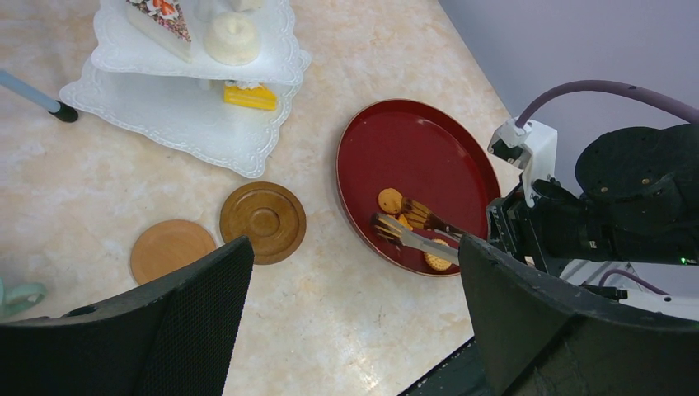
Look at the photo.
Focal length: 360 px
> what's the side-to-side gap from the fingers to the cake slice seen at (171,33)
Left: 7.0 inches.
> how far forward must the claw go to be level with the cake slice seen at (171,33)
~10.1 inches.
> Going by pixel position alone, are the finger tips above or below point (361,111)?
Below.
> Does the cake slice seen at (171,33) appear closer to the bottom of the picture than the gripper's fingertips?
No.
